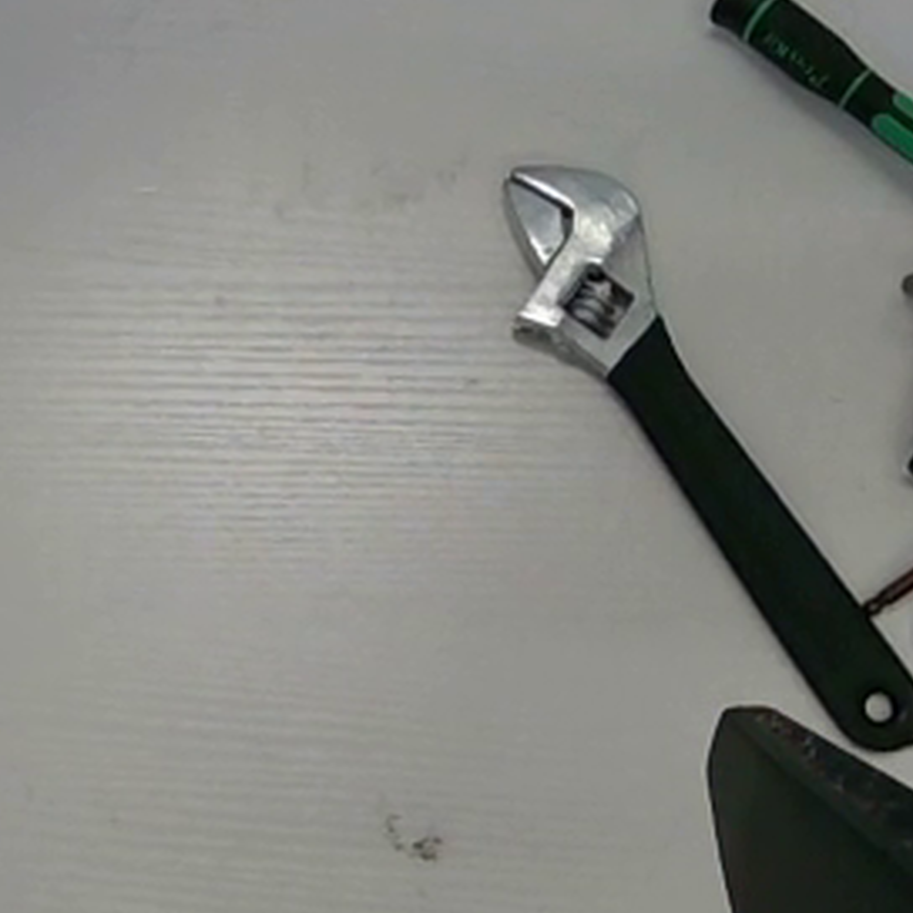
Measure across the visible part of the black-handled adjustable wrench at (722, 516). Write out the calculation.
True span ≈ 18.1 cm
Edges: (520, 168), (850, 737)
Apparent span = √((850 − 520)² + (737 − 168)²) = 658 px
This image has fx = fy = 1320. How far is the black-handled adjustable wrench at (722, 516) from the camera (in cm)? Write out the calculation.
Depth = focal length × true span ÷ apparent span = 1320 × 18.1 ÷ 658 = 36.3 cm
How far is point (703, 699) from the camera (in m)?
0.354
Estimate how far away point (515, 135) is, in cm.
38.1
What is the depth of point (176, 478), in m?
0.368
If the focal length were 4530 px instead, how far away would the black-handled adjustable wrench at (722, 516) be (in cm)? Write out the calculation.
Depth = focal length × true span ÷ apparent span = 4530 × 18.1 ÷ 658 = 124.6 cm
